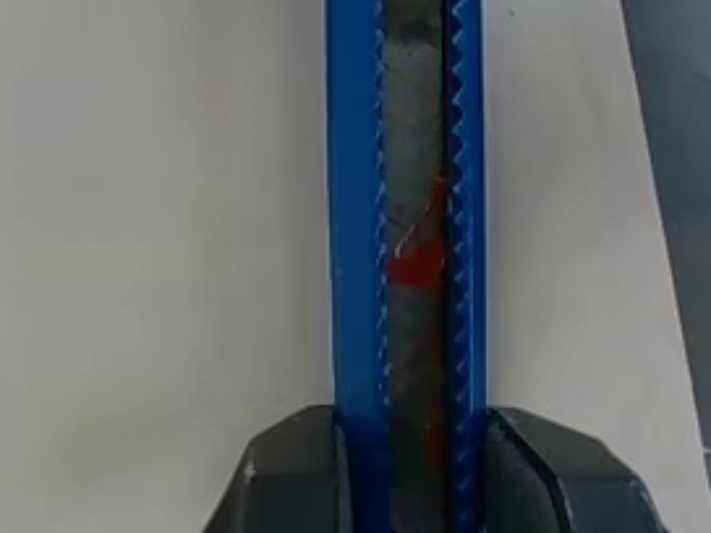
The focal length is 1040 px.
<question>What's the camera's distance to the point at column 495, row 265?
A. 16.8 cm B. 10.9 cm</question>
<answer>B</answer>
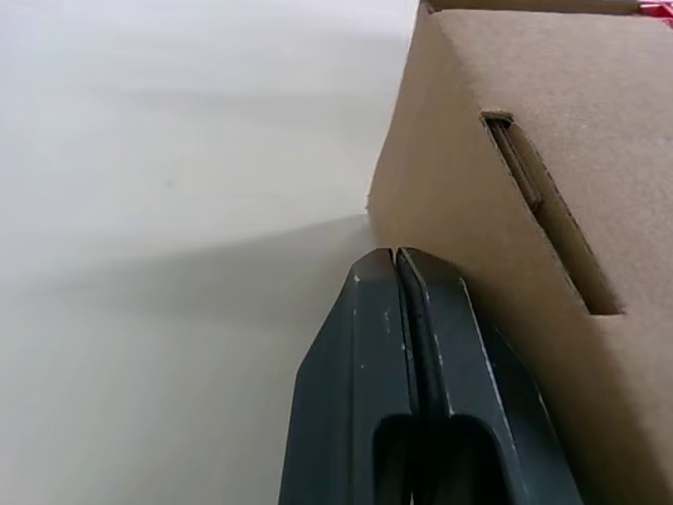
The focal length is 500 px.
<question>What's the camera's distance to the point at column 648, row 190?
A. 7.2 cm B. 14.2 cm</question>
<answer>A</answer>
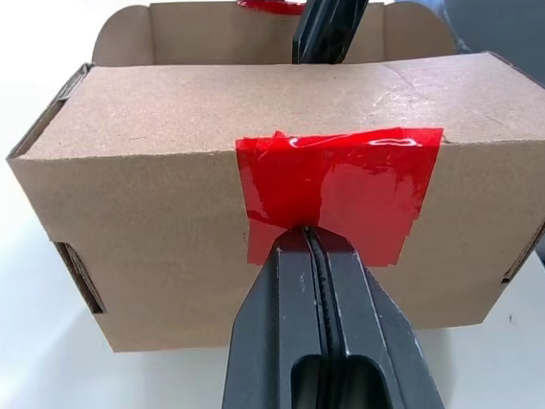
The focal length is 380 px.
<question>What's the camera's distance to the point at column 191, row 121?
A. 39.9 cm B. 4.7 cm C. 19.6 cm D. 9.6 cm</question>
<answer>D</answer>
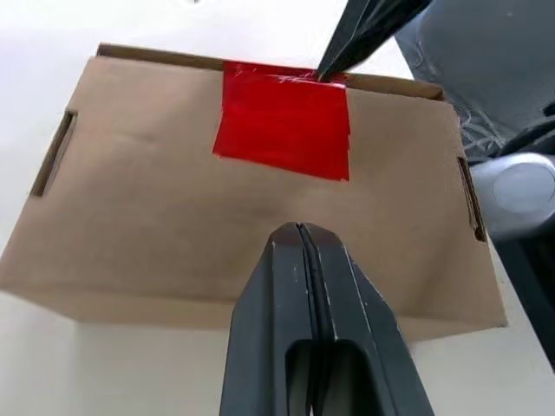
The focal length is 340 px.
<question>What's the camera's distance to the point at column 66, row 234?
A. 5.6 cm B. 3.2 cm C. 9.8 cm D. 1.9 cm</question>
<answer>C</answer>
